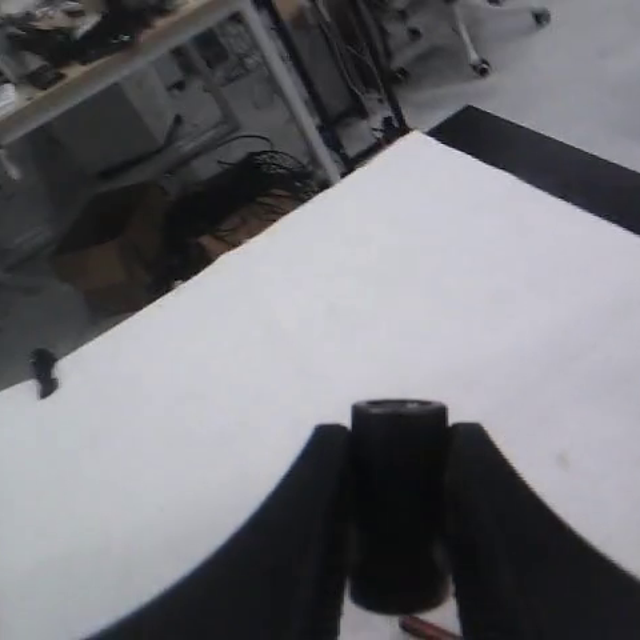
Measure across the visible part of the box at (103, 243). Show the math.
True span ~ 30.4 cm
Edge pixels: (66, 237), (159, 253)
Apparent span = sqrt((159 - 66)**2 + (253 - 237)**2) = 94 px
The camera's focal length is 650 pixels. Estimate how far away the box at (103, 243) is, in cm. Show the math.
Distance from the camera = focal length * true span / apparent span = 650 * 30.4 / 94 = 210.2 cm
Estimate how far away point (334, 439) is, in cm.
10.8
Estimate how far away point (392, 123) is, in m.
2.328
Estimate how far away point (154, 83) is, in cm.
310.2
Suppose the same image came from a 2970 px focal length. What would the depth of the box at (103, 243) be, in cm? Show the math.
Distance from the camera = focal length * true span / apparent span = 2970 * 30.4 / 94 = 960.5 cm
